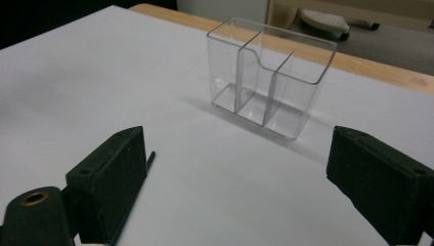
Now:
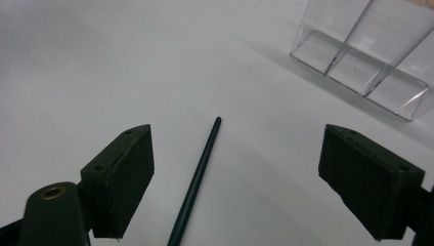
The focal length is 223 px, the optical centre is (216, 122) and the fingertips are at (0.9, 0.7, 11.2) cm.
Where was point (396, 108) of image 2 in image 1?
[284, 131]
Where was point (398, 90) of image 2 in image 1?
[285, 119]
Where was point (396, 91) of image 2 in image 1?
[284, 119]
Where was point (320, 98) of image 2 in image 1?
[232, 131]
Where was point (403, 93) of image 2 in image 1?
[289, 120]
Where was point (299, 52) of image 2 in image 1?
[218, 100]
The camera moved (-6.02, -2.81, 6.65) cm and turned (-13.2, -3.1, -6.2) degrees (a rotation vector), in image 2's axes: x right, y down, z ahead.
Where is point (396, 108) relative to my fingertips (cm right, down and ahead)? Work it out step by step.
Same point in image 1: (284, 131)
Lens distortion: small
With the camera's turn undone = (284, 131) rotated by (13.2, 3.1, 6.2) degrees = (300, 87)
Disparity in x = 300 − 396 = -96 px
Pixels from centre = 300 − 216 = 84 px
Depth = (focal length × move right − pixels from centre × move ahead) / disparity = (223 × (-6.02) − 84 × 6.65) / (-96) = (-1342.46 − 558.6) / (-96) = -1901.06 / (-96) = 19.8 cm
Right of the camera ≈ 16.2 cm
Down from the camera ≈ -1.3 cm
Offset = (right, down, depth) − fingertips = (16.2, -1.3, 19.8) − (0.9, 0.7, 11.2) = (15.3, -2.0, 8.6) cm
Between the fingers? no
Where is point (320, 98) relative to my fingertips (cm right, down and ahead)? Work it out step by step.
Same point in image 1: (232, 131)
Lens distortion: small
With the camera's turn undone = (232, 131) rotated by (13.2, 3.1, 6.2) degrees = (246, 82)
Disparity in x = 246 − 320 = -74 px
Pixels from centre = 246 − 216 = 30 px
Depth = (focal length × move right − pixels from centre × move ahead) / disparity = (223 × (-6.02) − 30 × 6.65) / (-74) = (-1342.46 − 199.5) / (-74) = -1541.96 / (-74) = 20.8 cm
Right of the camera = (x − centre x) × depth / focal length = (320 − 216) × 20.8 / 223 = 9.7 cm
Down from the camera = (y − centre y) × depth / focal length = (98 − 122) × 20.8 / 223 = -2.2 cm
Offset = (right, down, depth) − fingertips = (9.7, -2.2, 20.8) − (0.9, 0.7, 11.2) = (8.8, -2.9, 9.6) cm
Between the fingers? no
